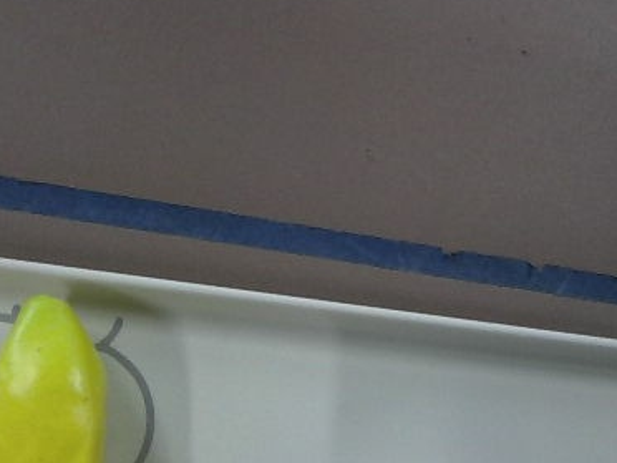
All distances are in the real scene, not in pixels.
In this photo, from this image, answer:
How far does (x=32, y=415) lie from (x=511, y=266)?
0.508 ft

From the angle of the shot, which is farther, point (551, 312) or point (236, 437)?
point (551, 312)

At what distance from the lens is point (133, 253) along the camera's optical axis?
0.235m

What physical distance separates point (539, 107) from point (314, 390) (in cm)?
12.7

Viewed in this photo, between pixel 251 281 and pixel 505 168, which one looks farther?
pixel 505 168

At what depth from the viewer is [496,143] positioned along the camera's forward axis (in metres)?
0.266

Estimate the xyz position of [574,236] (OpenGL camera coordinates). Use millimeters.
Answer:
(91, -2, -264)

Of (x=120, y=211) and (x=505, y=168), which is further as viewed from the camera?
(x=505, y=168)

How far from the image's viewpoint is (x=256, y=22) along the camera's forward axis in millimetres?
258

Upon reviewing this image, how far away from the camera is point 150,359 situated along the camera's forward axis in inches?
9.00

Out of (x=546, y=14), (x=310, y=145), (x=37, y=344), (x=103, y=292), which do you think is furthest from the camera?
(x=546, y=14)

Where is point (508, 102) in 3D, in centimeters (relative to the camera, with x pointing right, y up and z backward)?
(7.0, 4.5, -27.0)

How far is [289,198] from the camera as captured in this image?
24.8cm

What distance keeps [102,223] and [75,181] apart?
0.050 feet

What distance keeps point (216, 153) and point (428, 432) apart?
10.9 cm

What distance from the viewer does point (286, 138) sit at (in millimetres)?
252

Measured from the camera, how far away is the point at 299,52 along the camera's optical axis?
259mm

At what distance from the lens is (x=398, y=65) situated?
0.265 meters

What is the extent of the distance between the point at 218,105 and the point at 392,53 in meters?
0.064

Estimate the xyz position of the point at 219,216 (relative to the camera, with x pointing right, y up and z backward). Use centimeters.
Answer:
(-2.8, 0.5, -24.3)

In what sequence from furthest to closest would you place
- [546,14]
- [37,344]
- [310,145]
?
1. [546,14]
2. [310,145]
3. [37,344]

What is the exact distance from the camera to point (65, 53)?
24.4 centimetres

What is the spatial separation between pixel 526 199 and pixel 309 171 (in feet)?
0.248
